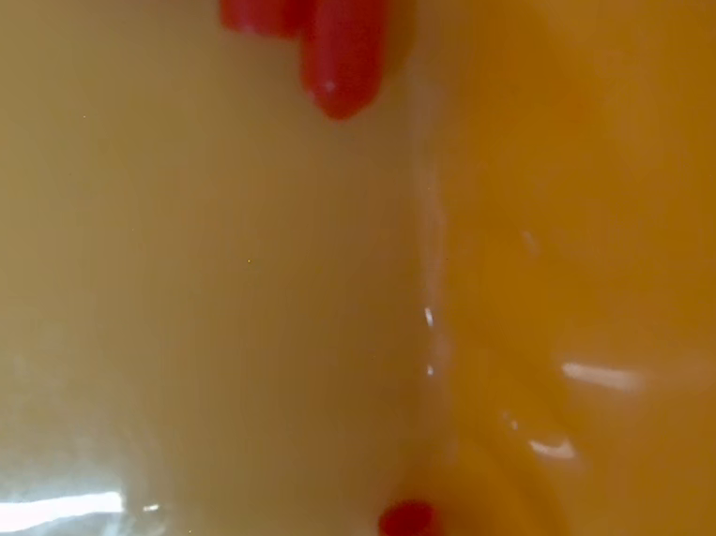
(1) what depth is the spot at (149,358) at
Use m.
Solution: 0.088 m
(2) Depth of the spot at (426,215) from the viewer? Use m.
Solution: 0.088 m
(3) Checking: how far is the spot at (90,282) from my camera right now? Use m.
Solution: 0.084 m
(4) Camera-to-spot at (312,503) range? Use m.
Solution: 0.096 m
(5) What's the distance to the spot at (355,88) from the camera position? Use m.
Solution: 0.077 m
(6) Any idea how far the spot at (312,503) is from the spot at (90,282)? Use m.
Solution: 0.043 m
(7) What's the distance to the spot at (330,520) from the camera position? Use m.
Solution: 0.097 m
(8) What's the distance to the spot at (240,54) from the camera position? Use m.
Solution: 0.079 m
